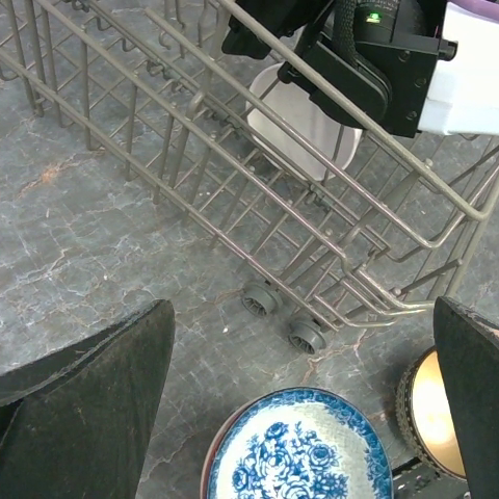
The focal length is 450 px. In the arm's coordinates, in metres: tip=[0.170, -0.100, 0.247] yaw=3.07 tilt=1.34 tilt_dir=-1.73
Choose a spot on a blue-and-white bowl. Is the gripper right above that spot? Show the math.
Blue-and-white bowl: pixel (301, 451)
Going straight down, the gripper lands at: (200, 398)
Gap right in the image ≈ 0.067 m
Gap up in the image ≈ -0.040 m
Image right, in the arm's axes = (cos(yaw), sin(yaw)) = (cos(3.07), sin(3.07)) = (-0.997, 0.072)
Image up, in the arm's axes = (-sin(yaw), cos(yaw)) = (-0.072, -0.997)
Move = gap right × image right + gap up × image up = 0.067 × (-0.997, 0.072) + (-0.040) × (-0.072, -0.997) = (-0.064, 0.045) m
New position = tip + move = (0.170, -0.100) + (-0.064, 0.045) = (0.106, -0.055) m
Length of the move = √((-0.064)² + 0.045²) = 0.078 m
Lined up (within 0.02 m)? 0.078 ≥ 0.02, so no
